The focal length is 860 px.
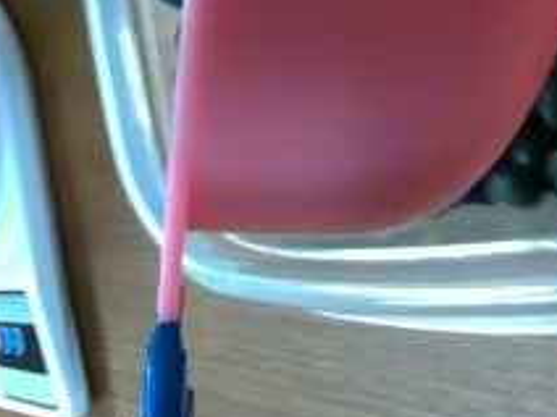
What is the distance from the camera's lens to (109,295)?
351 mm

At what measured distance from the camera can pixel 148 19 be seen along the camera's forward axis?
18.8 centimetres

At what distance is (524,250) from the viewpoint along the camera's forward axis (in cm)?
12.9

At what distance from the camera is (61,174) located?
1.206 feet

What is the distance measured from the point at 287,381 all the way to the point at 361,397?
0.03 metres

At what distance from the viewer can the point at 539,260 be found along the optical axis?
0.12 metres

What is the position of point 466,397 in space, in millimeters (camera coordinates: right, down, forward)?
(46, 47, 223)

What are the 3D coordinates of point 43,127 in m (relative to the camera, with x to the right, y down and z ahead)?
(-0.106, -0.037, 0.372)

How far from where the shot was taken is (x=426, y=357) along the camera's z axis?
0.757 ft

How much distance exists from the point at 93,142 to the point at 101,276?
0.187 feet

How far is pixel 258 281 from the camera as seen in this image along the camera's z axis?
159 mm

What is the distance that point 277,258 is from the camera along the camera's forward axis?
16.2 centimetres

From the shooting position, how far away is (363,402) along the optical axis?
0.823ft

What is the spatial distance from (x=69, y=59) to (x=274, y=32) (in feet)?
0.93

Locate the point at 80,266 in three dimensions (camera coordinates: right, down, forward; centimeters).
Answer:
(-8.7, 2.5, 36.7)
